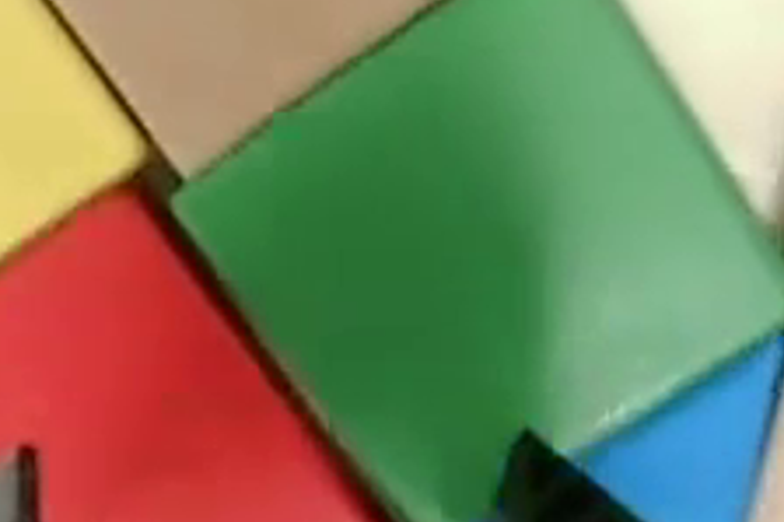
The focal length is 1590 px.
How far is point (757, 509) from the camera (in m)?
0.117
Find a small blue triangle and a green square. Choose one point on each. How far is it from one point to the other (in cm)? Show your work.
Small blue triangle: at (680, 471), depth: about 11.5 cm
Green square: at (491, 236), depth: about 10.9 cm
Offset in the image plane: about 2.2 cm
Depth offset = 11.5 - 10.9 = 0.6 cm
Straight-line distance = sqrt(offset in the image plane^2 + depth offset^2) = sqrt(2.2^2 + 0.6^2) = 2.3 cm
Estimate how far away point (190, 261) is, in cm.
11.1
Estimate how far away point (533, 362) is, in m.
0.112
